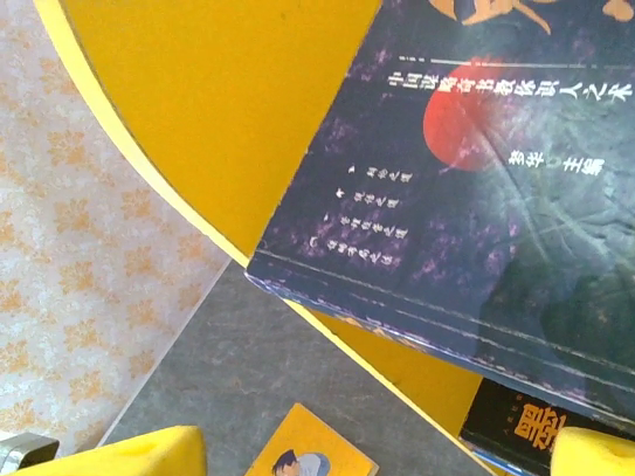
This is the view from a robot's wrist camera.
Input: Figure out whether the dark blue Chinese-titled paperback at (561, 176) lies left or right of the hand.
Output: right
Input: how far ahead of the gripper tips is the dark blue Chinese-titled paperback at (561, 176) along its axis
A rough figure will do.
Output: 3 cm
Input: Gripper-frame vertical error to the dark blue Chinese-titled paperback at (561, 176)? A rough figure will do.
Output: 5 cm up
